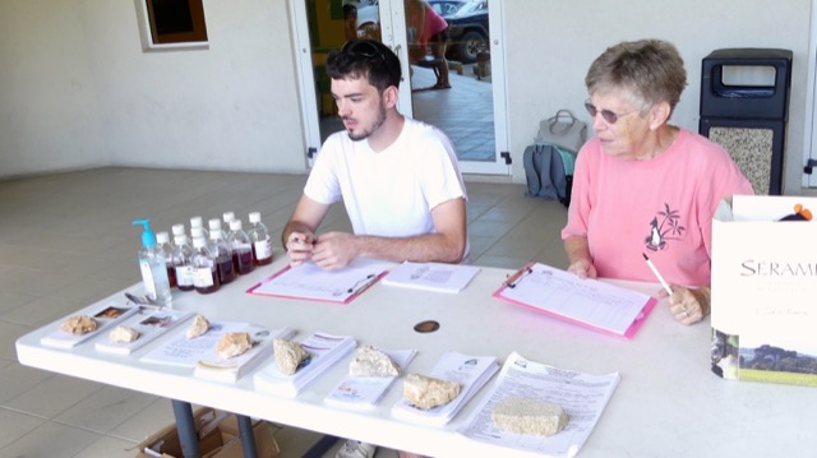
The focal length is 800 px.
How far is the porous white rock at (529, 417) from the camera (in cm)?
131.7
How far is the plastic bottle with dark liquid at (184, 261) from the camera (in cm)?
211.0
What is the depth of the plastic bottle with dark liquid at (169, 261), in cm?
213.1
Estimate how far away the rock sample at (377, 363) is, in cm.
156.2
